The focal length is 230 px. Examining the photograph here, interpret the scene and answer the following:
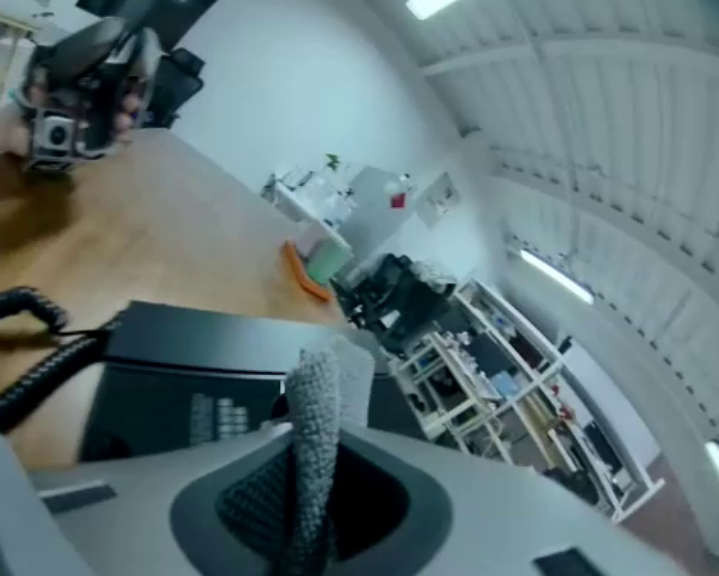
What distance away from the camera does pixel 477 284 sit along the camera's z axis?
13.720 ft

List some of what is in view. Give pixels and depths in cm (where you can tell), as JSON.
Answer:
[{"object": "cloth", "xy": [317, 444]}, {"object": "phone", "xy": [191, 377], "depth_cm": 9.4}]

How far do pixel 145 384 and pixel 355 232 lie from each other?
2391 mm

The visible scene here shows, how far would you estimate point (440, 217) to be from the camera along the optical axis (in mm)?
3194

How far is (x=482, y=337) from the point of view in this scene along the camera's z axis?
316.4 cm

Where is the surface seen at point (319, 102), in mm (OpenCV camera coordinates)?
(-333, -1865, 1965)

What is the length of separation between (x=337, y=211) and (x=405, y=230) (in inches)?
69.29

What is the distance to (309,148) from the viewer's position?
217.4 cm

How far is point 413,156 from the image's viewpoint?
262.9 cm

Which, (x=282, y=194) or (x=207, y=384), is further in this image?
(x=282, y=194)

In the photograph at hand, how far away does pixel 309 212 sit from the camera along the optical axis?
147.5 centimetres

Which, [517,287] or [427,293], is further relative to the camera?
[517,287]

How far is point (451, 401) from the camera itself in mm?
3808

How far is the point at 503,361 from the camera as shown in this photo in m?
2.71

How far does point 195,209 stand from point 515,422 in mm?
4247

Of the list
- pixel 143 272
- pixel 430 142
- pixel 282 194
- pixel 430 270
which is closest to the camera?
pixel 143 272

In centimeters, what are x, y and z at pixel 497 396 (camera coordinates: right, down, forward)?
(153.7, 114.2, 223.4)

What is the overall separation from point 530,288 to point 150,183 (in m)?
5.38
